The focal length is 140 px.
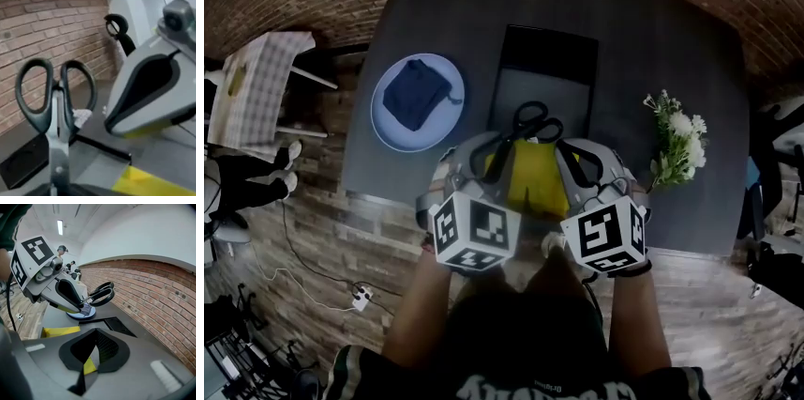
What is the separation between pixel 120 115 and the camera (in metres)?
0.144

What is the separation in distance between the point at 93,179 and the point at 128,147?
6.61 inches

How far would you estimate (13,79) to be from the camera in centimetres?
61.5

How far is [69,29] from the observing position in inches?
35.78

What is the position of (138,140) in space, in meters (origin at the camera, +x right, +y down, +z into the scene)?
(0.117, 0.115, 0.389)

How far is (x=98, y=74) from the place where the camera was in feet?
3.861

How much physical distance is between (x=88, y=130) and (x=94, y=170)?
23.4cm

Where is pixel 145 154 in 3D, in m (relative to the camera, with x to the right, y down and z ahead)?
(0.123, 0.136, 0.341)

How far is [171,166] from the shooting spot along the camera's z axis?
0.956 ft

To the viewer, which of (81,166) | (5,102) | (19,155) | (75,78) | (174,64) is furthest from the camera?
(75,78)

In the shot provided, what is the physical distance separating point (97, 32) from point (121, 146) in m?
1.024

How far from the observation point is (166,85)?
0.131 meters

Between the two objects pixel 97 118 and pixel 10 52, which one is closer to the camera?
pixel 97 118

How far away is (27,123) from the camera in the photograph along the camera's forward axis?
612 millimetres

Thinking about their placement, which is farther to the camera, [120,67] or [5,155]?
[120,67]

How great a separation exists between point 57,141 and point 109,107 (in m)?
0.074

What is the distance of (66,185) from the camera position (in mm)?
95

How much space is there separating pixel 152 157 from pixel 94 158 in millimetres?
150

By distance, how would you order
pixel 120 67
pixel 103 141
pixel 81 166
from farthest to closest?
pixel 120 67
pixel 103 141
pixel 81 166

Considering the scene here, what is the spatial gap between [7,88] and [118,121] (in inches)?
25.54

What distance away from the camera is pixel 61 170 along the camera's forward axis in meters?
0.096

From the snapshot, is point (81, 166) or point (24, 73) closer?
point (24, 73)

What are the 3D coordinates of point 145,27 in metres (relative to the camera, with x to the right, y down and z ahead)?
(0.516, -0.737, 1.452)
